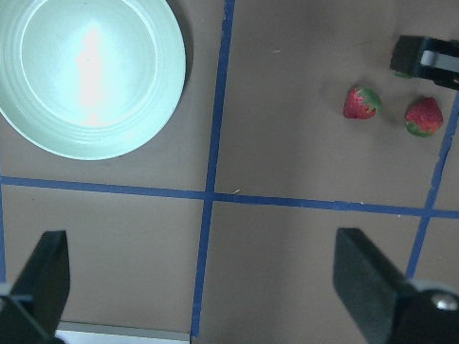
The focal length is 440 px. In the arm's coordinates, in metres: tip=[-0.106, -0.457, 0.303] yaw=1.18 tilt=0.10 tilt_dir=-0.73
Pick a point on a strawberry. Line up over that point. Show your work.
Strawberry: pixel (362, 103)
Going straight down, the gripper lands at: (196, 80)
Error right in the image ≈ 0.156 m
Error up in the image ≈ -0.018 m
Image right, in the arm's axes = (cos(yaw), sin(yaw)) = (cos(1.18), sin(1.18)) = (0.381, 0.925)
Image up, in the arm's axes = (-sin(yaw), cos(yaw)) = (-0.925, 0.381)
Move = error right × image right + error up × image up = 0.156 × (0.381, 0.925) + (-0.018) × (-0.925, 0.381) = (0.076, 0.137) m
Target = tip + move = (-0.106, -0.457) + (0.076, 0.137) = (-0.030, -0.320) m
Length of the move = √(0.076² + 0.137²) = 0.157 m
Lined up already (within 0.02 m)? 0.157 ≥ 0.02, so no
